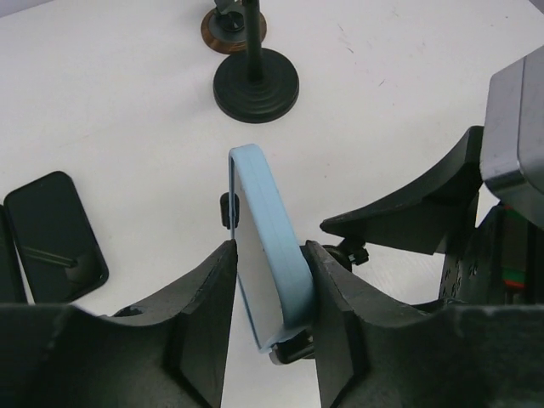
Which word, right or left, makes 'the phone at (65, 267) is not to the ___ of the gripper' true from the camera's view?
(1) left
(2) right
2
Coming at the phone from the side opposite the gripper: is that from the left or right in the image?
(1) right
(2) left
2
